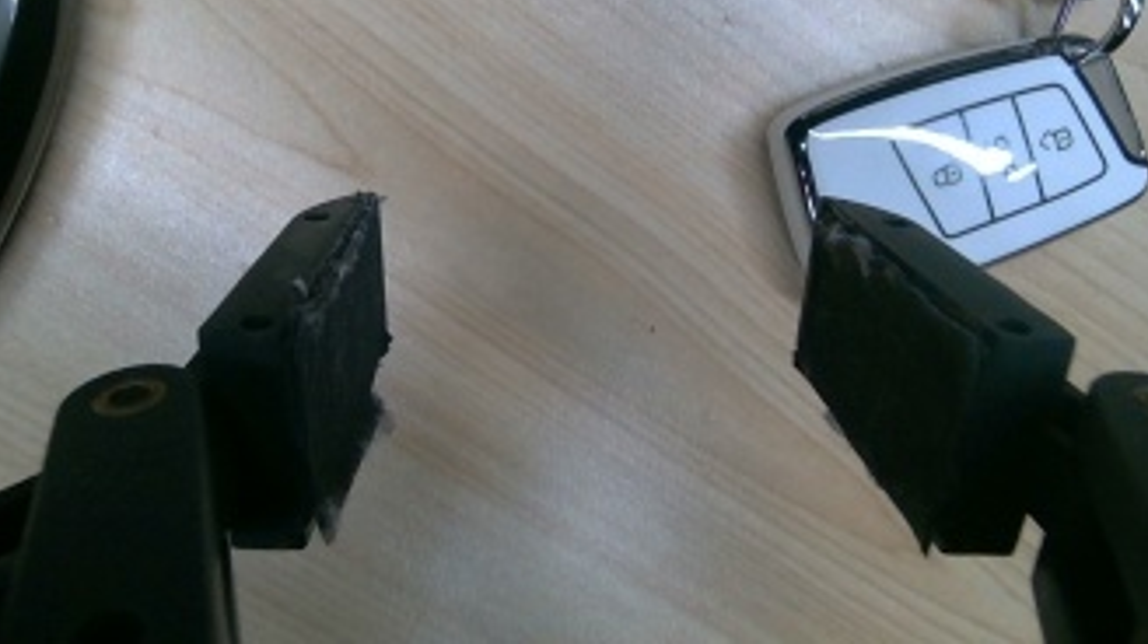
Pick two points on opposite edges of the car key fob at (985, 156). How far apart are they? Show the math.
Actual size ≈ 6.6 cm
Edge pixels: (786, 207), (1132, 120)
Size in pixels = √((1132 − 786)² + (207 − 120)²) = 357 px
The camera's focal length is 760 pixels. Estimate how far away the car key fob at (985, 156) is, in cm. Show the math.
Distance = focal length × actual size / size in pixels = 760 × 6.6 / 357 = 14.1 cm
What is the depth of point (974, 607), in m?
0.166
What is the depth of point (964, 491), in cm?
7.1
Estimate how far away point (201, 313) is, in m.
0.143
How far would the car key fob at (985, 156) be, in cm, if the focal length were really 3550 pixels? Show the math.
Distance = focal length × actual size / size in pixels = 3550 × 6.6 / 357 = 65.6 cm
